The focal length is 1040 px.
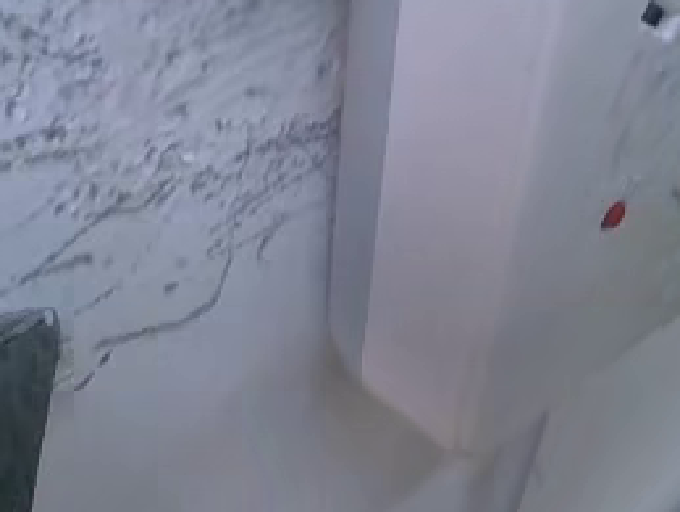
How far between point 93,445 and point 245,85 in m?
0.045

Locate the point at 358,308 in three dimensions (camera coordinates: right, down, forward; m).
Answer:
(0.002, 0.006, 0.130)

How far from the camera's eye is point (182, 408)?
129 millimetres

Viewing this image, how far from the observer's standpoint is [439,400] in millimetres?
125

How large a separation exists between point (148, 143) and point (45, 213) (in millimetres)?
12

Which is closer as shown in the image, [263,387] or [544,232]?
[544,232]

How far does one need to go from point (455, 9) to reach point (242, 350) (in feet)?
0.179

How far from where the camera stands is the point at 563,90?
0.096 m

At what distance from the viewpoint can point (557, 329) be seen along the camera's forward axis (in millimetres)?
123

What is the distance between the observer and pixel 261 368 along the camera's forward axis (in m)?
0.136

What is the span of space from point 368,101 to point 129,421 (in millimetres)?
47

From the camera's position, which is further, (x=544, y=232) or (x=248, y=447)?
(x=248, y=447)

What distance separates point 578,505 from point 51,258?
0.189 meters

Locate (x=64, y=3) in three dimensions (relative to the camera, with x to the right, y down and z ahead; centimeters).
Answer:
(-2.4, -2.2, 9.1)

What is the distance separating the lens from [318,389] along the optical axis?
14.8cm

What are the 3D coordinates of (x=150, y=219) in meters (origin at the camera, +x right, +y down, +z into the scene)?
(-0.020, -0.004, 0.110)

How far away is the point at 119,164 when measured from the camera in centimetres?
10.4

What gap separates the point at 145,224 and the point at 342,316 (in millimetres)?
33

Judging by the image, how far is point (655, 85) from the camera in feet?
0.351

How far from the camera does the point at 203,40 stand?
102mm

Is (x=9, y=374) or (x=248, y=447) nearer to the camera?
(x=9, y=374)
